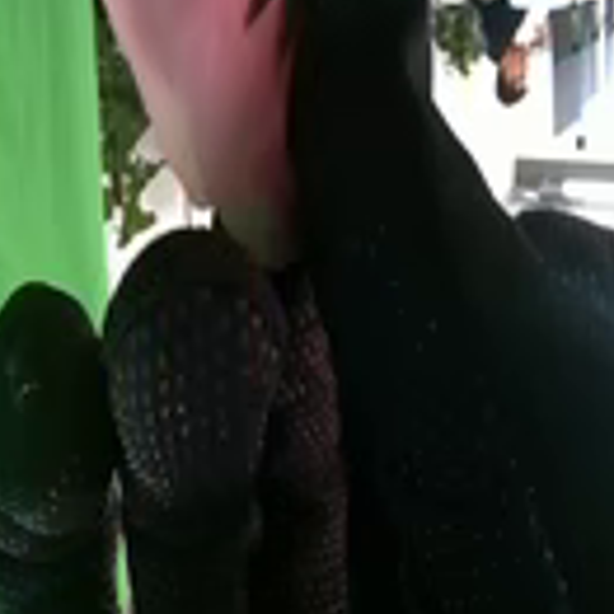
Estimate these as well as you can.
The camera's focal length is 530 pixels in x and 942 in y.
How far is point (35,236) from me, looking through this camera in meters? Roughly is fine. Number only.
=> 1.2
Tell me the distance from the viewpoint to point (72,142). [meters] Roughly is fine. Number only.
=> 1.2
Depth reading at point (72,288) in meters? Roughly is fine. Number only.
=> 1.3
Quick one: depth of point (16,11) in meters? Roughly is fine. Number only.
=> 1.1
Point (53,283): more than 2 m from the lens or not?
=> no
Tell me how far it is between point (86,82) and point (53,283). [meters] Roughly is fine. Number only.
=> 0.3
